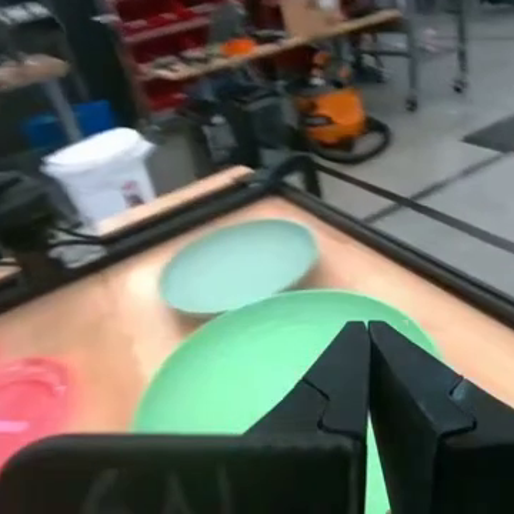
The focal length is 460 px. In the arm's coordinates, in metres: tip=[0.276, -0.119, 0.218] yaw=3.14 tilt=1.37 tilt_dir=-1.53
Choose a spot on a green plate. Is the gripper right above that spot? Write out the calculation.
Green plate: at (239, 363)
Going straight down, the gripper lands: below the image
Offset right in the image ~ -0.127 m
Offset up in the image ~ 0.227 m
Image right, in the arm's axes = (cos(yaw), sin(yaw)) = (cos(3.14), sin(3.14)) = (-1.000, 0.002)
Image up, in the arm's axes = (-sin(yaw), cos(yaw)) = (-0.002, -1.000)
Move = offset right * image right + offset up * image up = -0.127 * (-1.000, 0.002) + 0.227 * (-0.002, -1.000) = (0.127, -0.227) m
New position = tip + move = (0.276, -0.119) + (0.127, -0.227) = (0.403, -0.346) m
Length of the move = sqrt(0.127**2 + (-0.227)**2) = 0.260 m
Lined up (within 0.02 m)? 0.260 >= 0.02, so no
